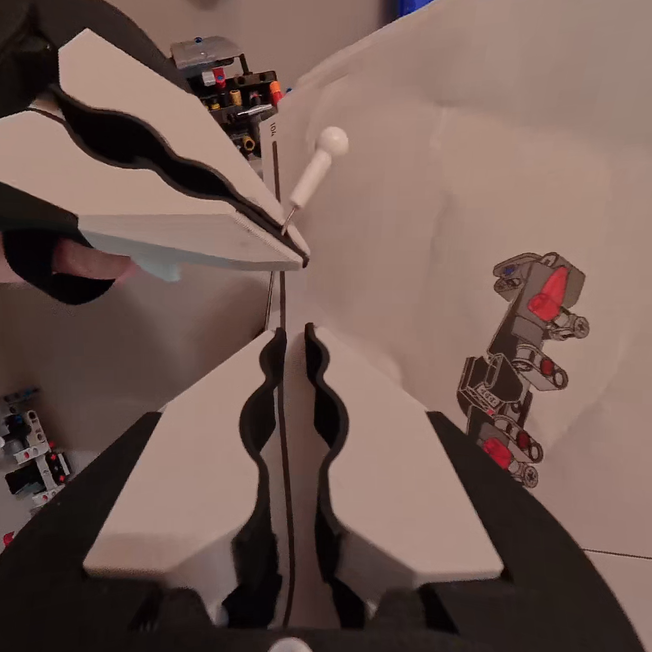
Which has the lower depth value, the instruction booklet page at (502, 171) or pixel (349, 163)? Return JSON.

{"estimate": "instruction booklet page at (502, 171)"}

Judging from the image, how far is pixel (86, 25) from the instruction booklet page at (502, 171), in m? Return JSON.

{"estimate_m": 0.139}

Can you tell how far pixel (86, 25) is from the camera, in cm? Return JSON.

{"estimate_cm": 14.5}

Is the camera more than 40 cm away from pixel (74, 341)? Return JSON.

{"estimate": false}

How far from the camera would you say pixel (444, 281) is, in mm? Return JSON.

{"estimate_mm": 127}

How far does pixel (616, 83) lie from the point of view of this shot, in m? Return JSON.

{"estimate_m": 0.116}

